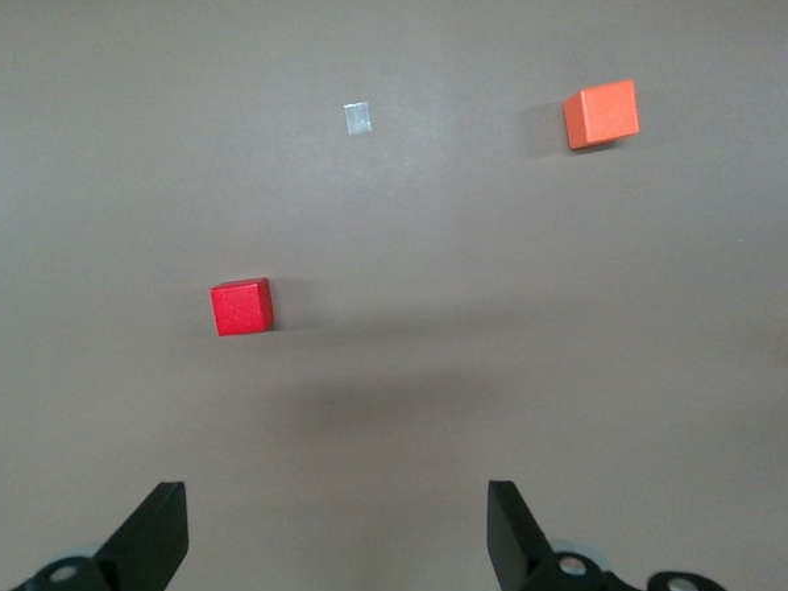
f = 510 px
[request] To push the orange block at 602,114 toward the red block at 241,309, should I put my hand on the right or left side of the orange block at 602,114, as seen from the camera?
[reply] right
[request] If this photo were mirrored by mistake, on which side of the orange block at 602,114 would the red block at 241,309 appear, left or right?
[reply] right
